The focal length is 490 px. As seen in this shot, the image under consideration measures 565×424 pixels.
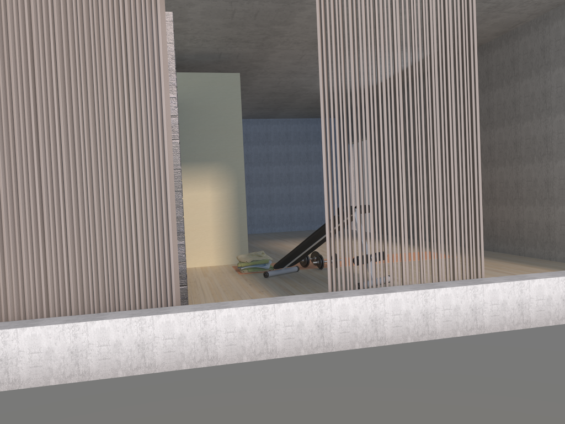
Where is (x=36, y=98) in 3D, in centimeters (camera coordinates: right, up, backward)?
(-134, 62, -267)

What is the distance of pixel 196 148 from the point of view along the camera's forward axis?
6.34 m

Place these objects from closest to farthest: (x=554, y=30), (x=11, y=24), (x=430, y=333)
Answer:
(x=11, y=24) → (x=430, y=333) → (x=554, y=30)

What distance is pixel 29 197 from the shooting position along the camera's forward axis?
8.80 feet

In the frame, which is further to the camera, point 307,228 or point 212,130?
point 307,228

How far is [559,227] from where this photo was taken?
5.40m

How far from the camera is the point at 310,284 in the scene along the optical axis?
4781mm

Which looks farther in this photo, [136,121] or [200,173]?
[200,173]

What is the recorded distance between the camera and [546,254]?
561 centimetres

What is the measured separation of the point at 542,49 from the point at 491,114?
1.07 m

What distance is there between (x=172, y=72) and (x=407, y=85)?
20.4 ft

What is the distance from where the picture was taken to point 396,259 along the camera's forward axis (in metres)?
6.24

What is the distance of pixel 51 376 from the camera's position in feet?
8.26

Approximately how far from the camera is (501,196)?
632 cm

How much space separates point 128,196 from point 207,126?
3.71 metres

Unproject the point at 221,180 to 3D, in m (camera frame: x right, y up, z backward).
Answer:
(-0.80, 0.42, -6.42)

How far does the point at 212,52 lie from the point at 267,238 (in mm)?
4738

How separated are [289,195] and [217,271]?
6.29 m

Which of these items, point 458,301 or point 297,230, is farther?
point 297,230

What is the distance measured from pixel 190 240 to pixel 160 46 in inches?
150

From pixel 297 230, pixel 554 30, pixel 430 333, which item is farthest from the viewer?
pixel 297 230

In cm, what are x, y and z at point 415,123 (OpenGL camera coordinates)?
(86, 57, -318)

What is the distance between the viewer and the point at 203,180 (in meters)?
6.37
